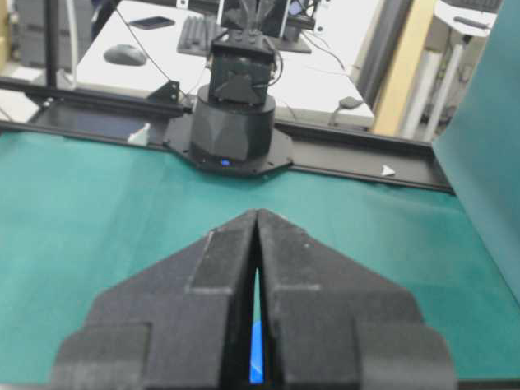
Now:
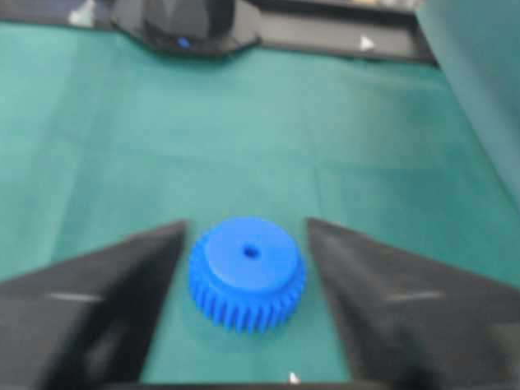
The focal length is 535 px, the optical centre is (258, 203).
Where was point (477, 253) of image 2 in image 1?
[493, 364]
